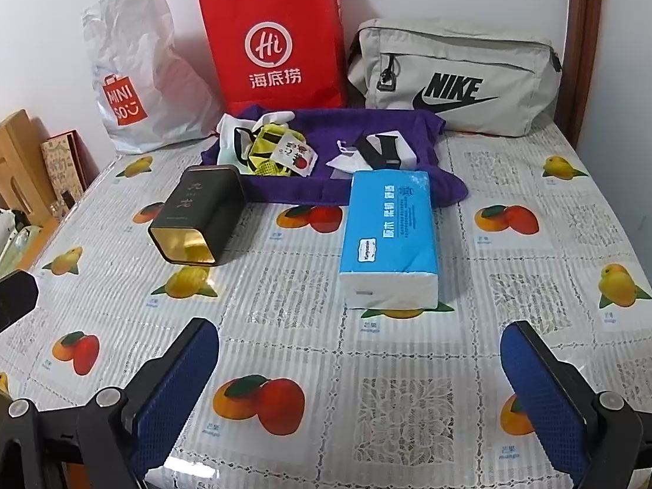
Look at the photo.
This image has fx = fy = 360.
Query: If this photo were cropped to just its right half, would most of the dark box at (x=198, y=218) survive the crop?
Result: No.
Query: To slide the dark box at (x=198, y=218) toward the centre of the photo, which side of it should you push on, left or right?
Result: Left.
